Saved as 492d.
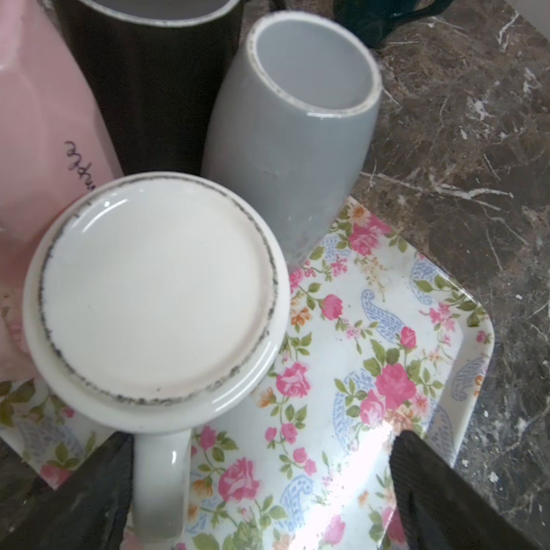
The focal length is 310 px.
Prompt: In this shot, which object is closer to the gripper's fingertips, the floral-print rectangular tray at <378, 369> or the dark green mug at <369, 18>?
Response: floral-print rectangular tray

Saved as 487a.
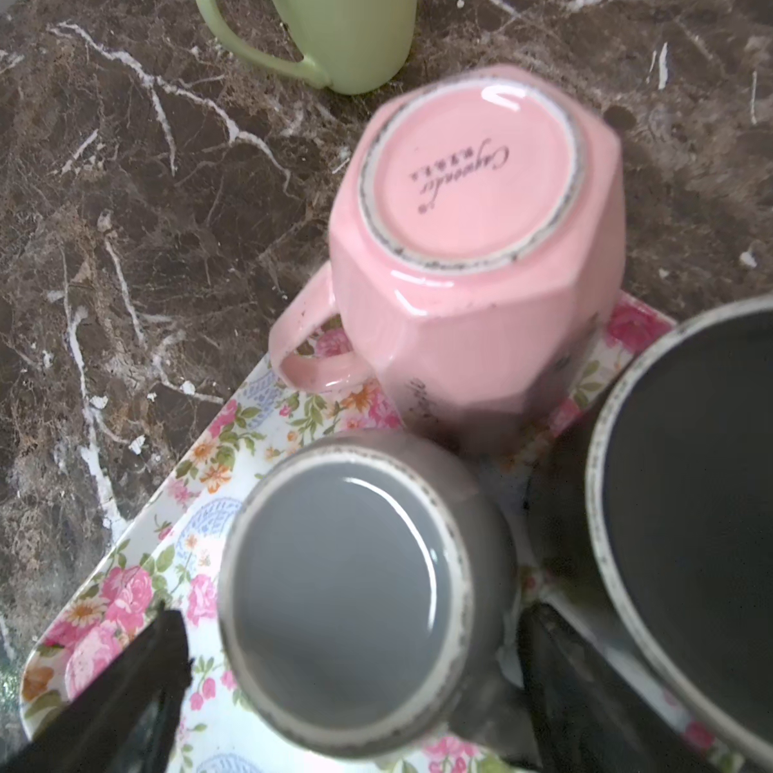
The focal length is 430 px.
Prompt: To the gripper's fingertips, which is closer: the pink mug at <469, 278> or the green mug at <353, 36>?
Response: pink mug

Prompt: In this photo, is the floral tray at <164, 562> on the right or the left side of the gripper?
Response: left

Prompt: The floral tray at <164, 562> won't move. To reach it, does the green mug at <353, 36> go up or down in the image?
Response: down

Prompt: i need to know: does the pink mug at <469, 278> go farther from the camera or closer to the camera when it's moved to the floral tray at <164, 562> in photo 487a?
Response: farther

